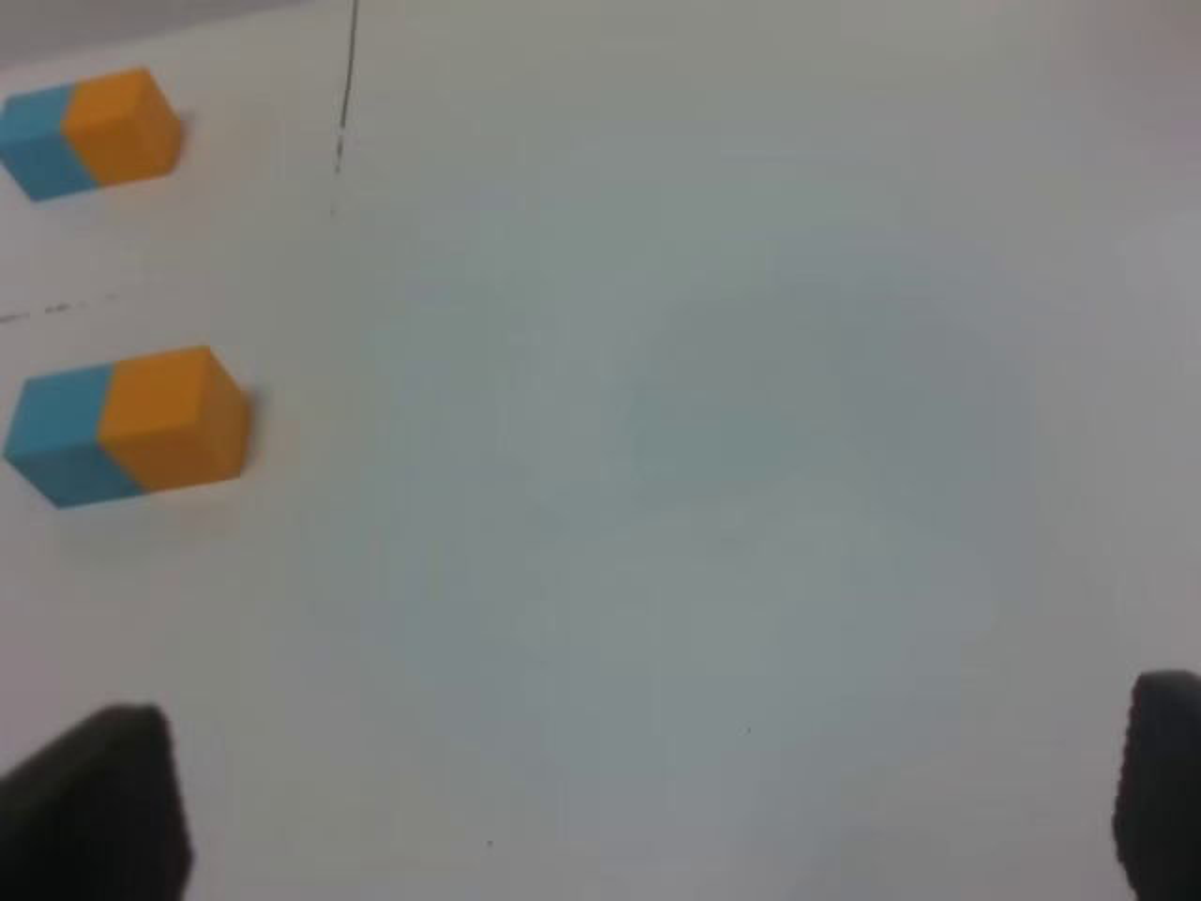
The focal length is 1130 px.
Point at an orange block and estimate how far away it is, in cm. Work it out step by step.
Pixel: (177, 413)
Edges: (100, 433), (248, 406)
Size in the image = sqrt((248 - 100)^2 + (433 - 406)^2) = 150 px
Actual size: about 5.1 cm
Depth = focal length * actual size / size in the image = 1130 * 5.1 / 150 = 38.4 cm
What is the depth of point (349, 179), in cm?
49.4
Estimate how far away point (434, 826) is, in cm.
31.4
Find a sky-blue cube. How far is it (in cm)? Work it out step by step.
Pixel: (51, 445)
Edges: (49, 376), (80, 504)
Size in the image = sqrt((80 - 49)^2 + (504 - 376)^2) = 132 px
Actual size: about 4.5 cm
Depth = focal length * actual size / size in the image = 1130 * 4.5 / 132 = 38.5 cm
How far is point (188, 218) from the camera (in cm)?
49.3
